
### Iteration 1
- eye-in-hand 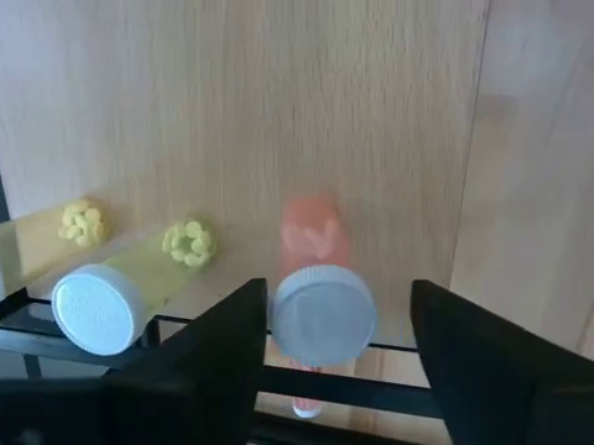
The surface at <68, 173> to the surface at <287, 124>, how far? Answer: 9.9 cm.

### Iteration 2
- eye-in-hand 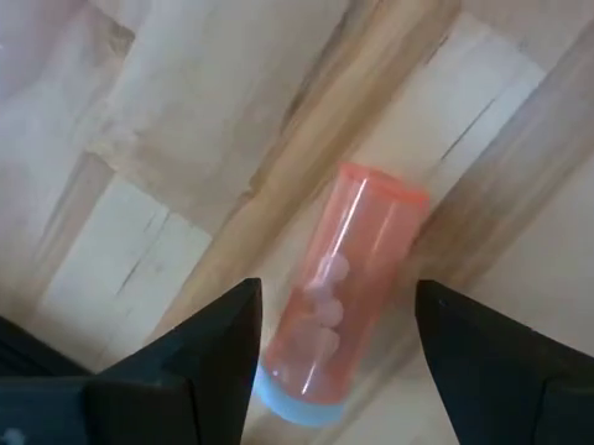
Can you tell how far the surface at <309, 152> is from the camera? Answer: 10.5 cm.
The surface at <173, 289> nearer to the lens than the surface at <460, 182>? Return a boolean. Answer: False

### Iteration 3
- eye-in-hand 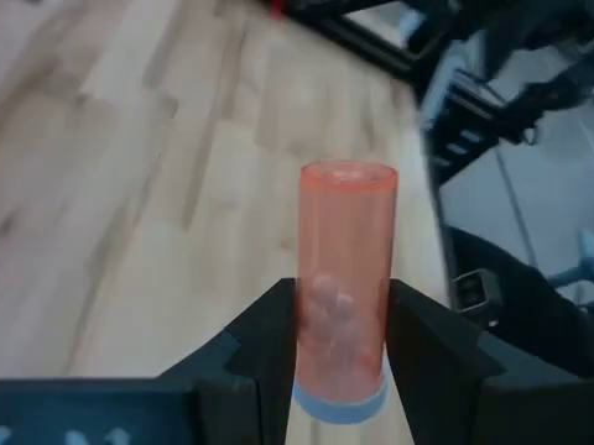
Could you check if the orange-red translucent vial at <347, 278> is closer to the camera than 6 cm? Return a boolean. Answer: False

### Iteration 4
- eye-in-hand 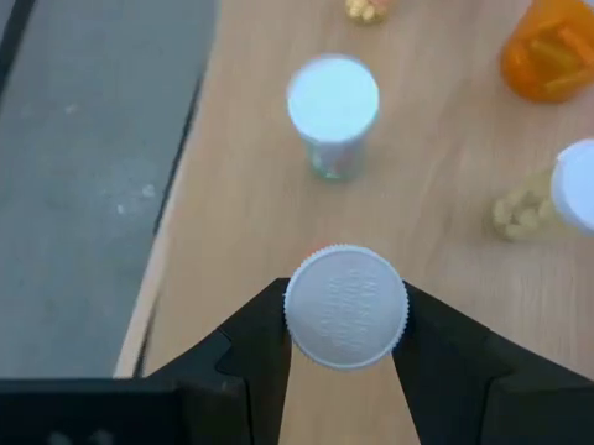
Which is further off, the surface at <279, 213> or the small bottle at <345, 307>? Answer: The surface at <279, 213>.
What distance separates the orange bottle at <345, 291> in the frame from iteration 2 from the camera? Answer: 10.4 cm.

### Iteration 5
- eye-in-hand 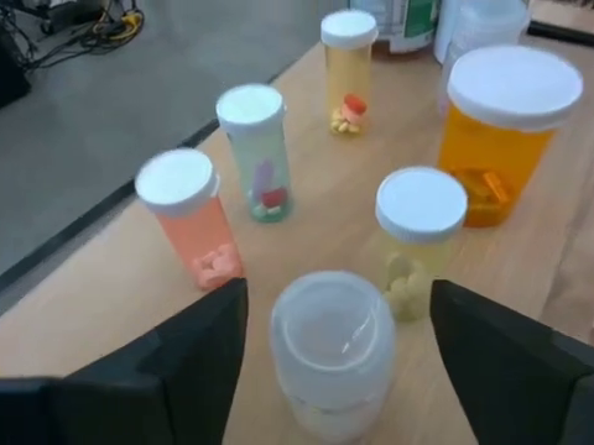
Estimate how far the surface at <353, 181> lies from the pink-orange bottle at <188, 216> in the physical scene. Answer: 10.0 cm.
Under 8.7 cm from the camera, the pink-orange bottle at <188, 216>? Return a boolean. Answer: False
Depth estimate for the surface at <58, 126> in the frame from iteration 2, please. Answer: 11.1 cm.
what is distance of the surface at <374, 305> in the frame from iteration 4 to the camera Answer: 8.3 cm.
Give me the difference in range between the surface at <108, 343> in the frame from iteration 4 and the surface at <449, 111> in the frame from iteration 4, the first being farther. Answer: 97.5 cm.
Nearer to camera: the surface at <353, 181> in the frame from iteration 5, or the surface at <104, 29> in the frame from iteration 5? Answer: The surface at <353, 181> in the frame from iteration 5.
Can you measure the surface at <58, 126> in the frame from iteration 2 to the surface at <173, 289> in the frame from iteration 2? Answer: 5.6 cm.
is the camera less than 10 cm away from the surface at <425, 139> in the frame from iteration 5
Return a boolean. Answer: False
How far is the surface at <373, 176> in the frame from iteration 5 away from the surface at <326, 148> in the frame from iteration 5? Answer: 3.4 cm.
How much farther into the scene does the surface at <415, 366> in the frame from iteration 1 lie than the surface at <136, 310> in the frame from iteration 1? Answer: 5.2 cm.
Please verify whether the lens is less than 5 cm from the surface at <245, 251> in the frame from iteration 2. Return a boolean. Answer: False
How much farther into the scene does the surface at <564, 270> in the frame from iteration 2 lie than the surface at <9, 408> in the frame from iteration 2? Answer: 6.9 cm.
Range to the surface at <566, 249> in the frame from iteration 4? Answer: 16.1 cm.
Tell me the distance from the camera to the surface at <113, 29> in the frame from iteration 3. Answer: 44.1 cm.
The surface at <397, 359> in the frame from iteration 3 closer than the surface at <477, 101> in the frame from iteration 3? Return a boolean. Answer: True
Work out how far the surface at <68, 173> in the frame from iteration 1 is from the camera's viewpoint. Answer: 17.2 cm.
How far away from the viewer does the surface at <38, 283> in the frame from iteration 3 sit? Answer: 28.3 cm.
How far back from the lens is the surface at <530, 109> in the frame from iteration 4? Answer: 16.9 cm.
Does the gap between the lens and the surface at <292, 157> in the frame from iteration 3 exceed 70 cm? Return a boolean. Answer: False
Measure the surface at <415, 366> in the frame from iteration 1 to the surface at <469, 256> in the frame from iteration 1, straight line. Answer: 15.2 cm.
